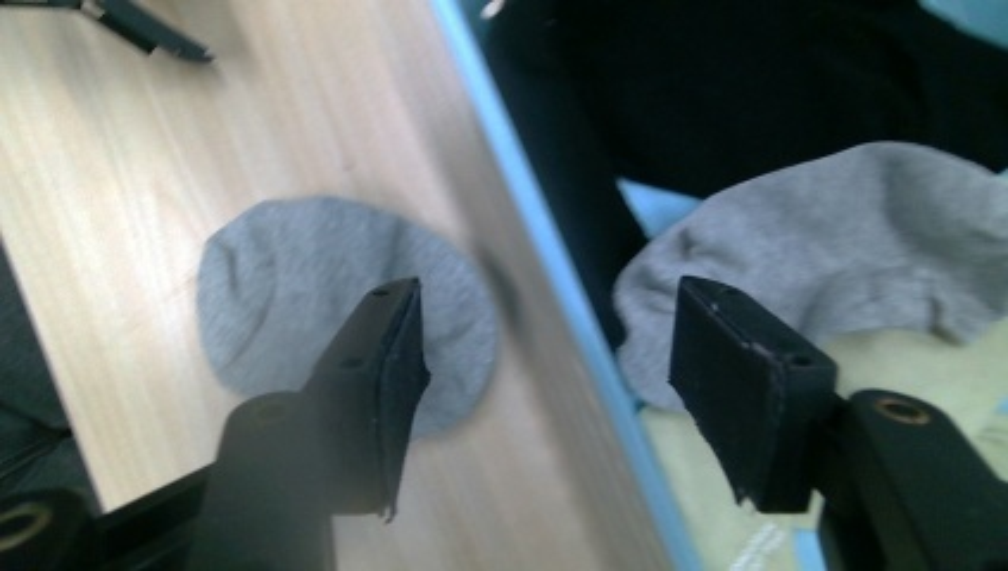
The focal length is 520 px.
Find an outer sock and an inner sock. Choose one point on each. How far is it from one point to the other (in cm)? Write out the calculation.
Outer sock: at (295, 296), depth ~ 20.0 cm
Inner sock: at (833, 224), depth ~ 19.0 cm
Offset across the image ~ 20.4 cm
Depth offset = 20.0 - 19.0 = 1.0 cm
Distance = sqrt(offset across the image**2 + depth offset**2) = sqrt(20.4**2 + 1.0**2) = 20.4 cm
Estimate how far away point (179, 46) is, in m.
0.203
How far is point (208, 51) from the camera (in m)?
0.210
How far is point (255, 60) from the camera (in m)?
0.222
